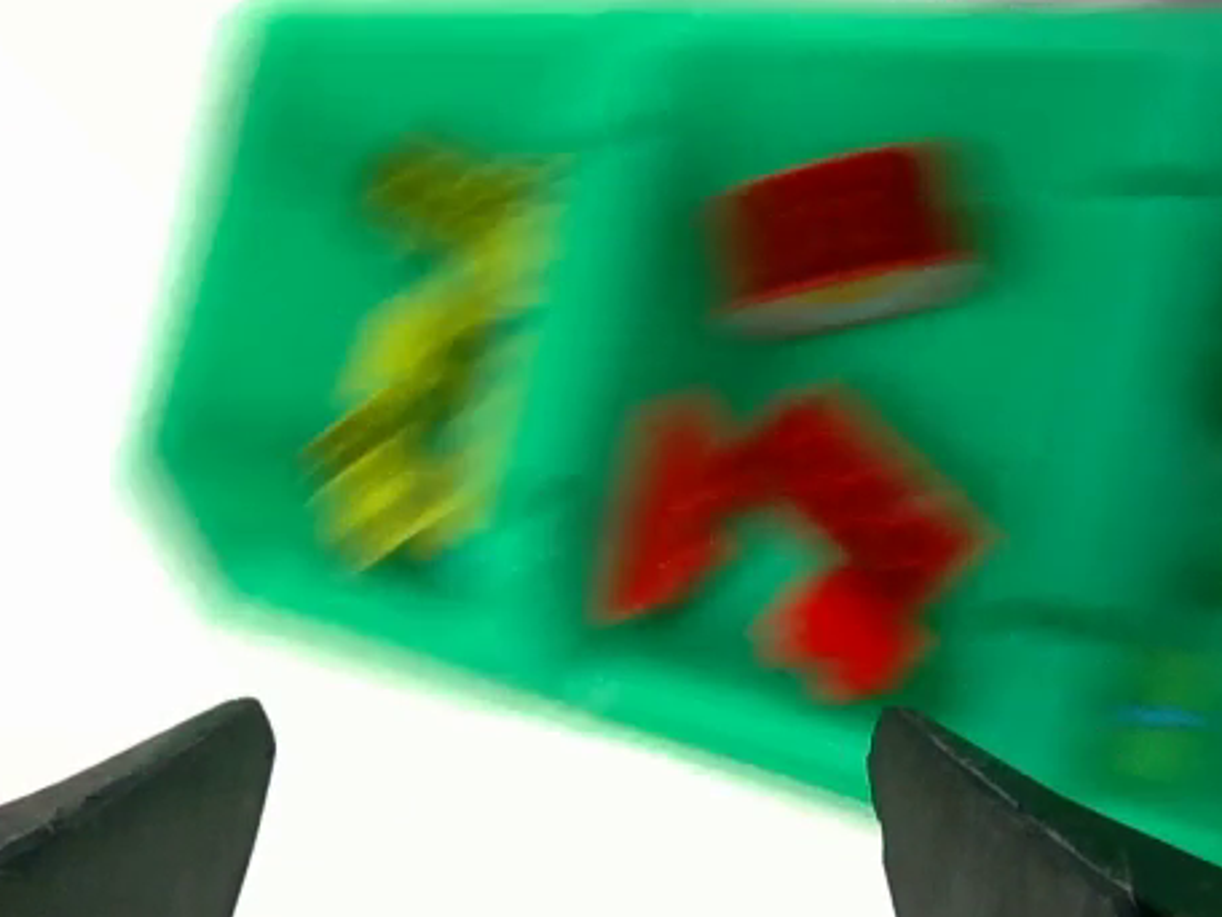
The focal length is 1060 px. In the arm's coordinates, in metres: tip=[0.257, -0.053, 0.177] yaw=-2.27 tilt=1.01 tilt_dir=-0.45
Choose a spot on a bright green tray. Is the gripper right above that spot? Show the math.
Bright green tray: at (1132, 146)
Spot straight below the gripper: (769, 711)
Gap right in the image ≈ 0.086 m
Gap up in the image ≈ 0.123 m
Image right, in the arm's axes = (cos(yaw), sin(yaw)) = (cos(-2.27), sin(-2.27)) = (-0.644, -0.765)
Image up, in the arm's axes = (-sin(yaw), cos(yaw)) = (0.765, -0.644)
Move = gap right × image right + gap up × image up = 0.086 × (-0.644, -0.765) + 0.123 × (0.765, -0.644) = (0.039, -0.145) m
New position = tip + move = (0.257, -0.053) + (0.039, -0.145) = (0.296, -0.198) m
Distance to move = √(0.039² + (-0.145)²) = 0.150 m
Lined up (within 0.02 m)? 0.150 ≥ 0.02, so no
